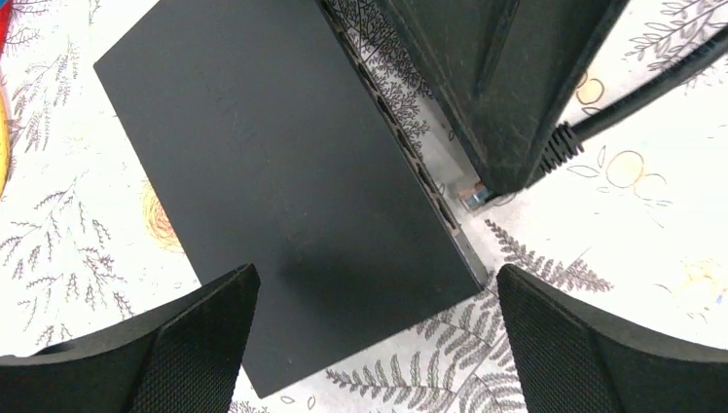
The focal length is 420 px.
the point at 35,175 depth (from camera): 241 millimeters
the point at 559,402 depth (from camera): 95 millimeters
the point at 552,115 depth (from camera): 114 millimeters
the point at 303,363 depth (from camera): 158 millimeters
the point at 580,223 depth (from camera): 144 millimeters
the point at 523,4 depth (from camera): 102 millimeters
